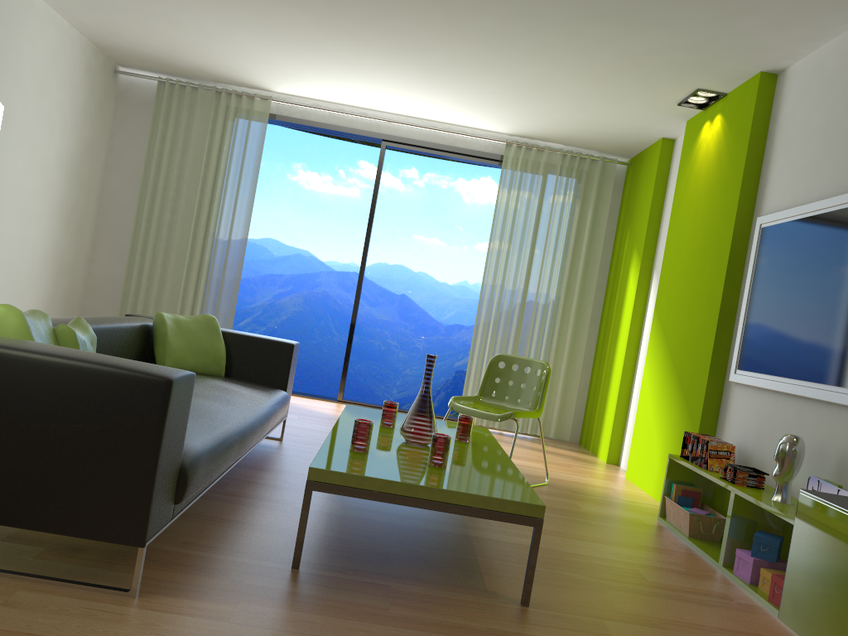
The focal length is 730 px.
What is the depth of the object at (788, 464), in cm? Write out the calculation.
Endpoints: (794, 434), (779, 502)
Real span ~ 30.2 cm
Apparent span = sqrt((794 - 779)**2 + (502 - 434)**2) = 70 px
Distance from the camera = focal length * real span / apparent span = 730 * 30.2 / 70 = 314.9 cm
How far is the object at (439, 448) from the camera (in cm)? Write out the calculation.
Endpoints: (442, 433), (436, 467)
Real span ~ 13.4 cm
Apparent span = sqrt((442 - 436)**2 + (467 - 433)**2) = 35 px
Distance from the camera = focal length * real span / apparent span = 730 * 13.4 / 35 = 279.5 cm
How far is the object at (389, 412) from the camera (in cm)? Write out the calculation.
Endpoints: (391, 400), (387, 427)
Real span ~ 13.3 cm
Apparent span = sqrt((391 - 387)**2 + (427 - 400)**2) = 27 px
Distance from the camera = focal length * real span / apparent span = 730 * 13.3 / 27 = 359.6 cm
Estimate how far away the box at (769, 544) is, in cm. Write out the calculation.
Endpoints: (752, 543), (780, 550)
Real span ~ 12.6 cm
Apparent span = sqrt((780 - 752)**2 + (550 - 543)**2) = 29 px
Distance from the camera = focal length * real span / apparent span = 730 * 12.6 / 29 = 317.2 cm
